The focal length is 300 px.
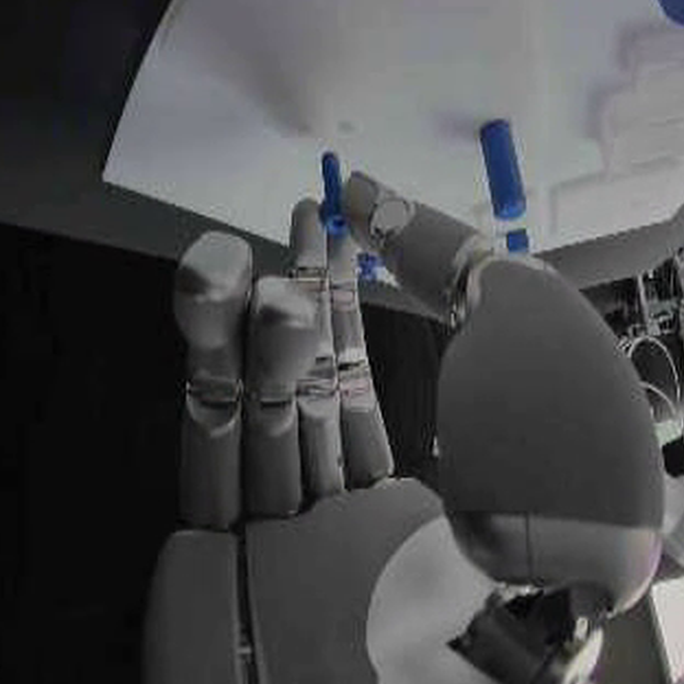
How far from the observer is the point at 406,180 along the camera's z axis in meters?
0.178

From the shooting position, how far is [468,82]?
0.100 meters

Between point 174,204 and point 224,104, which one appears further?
point 174,204

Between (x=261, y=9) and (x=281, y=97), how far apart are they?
3.7cm

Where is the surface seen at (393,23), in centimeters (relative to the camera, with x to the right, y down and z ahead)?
(1.4, -8.8, 7.7)

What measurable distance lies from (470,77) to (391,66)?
0.036 meters

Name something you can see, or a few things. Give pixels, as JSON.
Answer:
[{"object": "small blue peg", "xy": [332, 191]}]

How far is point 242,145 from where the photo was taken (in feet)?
0.455

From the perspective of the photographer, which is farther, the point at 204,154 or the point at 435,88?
the point at 204,154

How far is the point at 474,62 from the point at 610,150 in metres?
0.129

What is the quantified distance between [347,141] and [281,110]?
0.126 ft

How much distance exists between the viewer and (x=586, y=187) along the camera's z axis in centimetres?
16.6

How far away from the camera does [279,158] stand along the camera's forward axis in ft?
0.496

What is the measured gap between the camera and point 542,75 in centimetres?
9.1

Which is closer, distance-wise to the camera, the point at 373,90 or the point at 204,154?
the point at 373,90

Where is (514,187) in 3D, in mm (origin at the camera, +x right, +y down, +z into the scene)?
(77, -56, 110)

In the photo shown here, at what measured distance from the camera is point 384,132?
0.435 ft

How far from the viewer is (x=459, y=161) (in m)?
0.159
